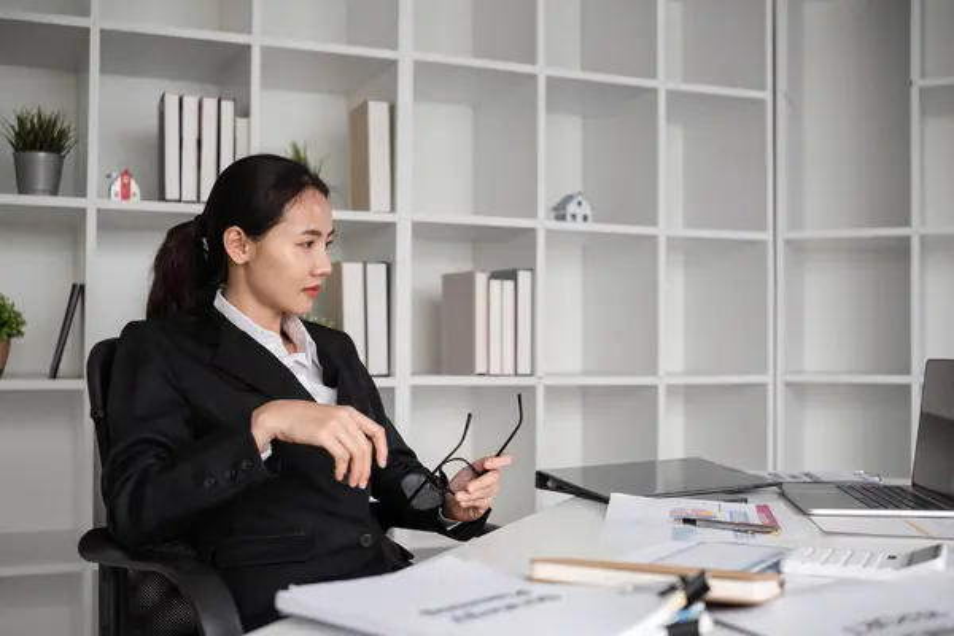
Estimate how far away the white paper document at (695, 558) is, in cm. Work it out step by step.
Opposite edges: (631, 553), (781, 562)
Actual size: about 16.1 cm
Size in pixels = sqrt((781 - 631)^2 + (562 - 553)^2) = 150 px
Focal length: about 1040 px
Depth = focal length * actual size / size in pixels = 1040 * 16.1 / 150 = 111.6 cm
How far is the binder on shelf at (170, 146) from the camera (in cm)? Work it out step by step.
Opposite edges: (169, 92), (170, 201)
Actual size: about 26.5 cm
Size in pixels = sqrt((170 - 169)^2 + (201 - 92)^2) = 109 px
Depth = focal length * actual size / size in pixels = 1040 * 26.5 / 109 = 252.8 cm
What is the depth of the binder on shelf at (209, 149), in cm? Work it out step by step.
Opposite edges: (207, 97), (206, 200)
Actual size: about 25.2 cm
Size in pixels = sqrt((207 - 206)^2 + (200 - 97)^2) = 103 px
Depth = focal length * actual size / size in pixels = 1040 * 25.2 / 103 = 254.4 cm
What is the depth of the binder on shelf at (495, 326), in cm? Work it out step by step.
Opposite edges: (495, 279), (495, 375)
Actual size: about 26.1 cm
Size in pixels = 375 - 279 = 96 px
Depth = focal length * actual size / size in pixels = 1040 * 26.1 / 96 = 282.8 cm
